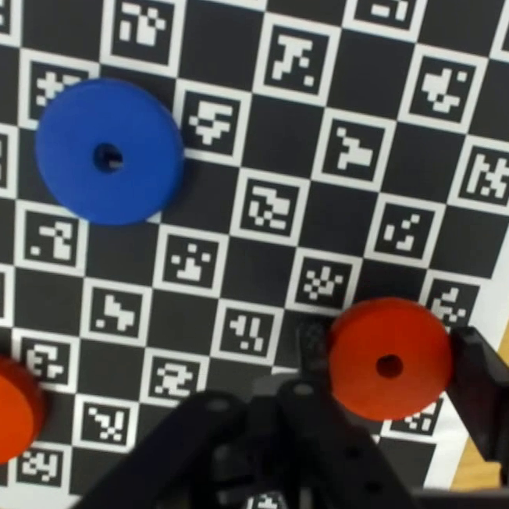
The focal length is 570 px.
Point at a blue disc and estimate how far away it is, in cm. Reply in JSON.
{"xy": [111, 157], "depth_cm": 15.5}
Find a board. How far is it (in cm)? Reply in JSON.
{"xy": [374, 114], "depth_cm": 15.5}
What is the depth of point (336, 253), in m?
0.169
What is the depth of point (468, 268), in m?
0.172
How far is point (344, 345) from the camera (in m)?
0.160
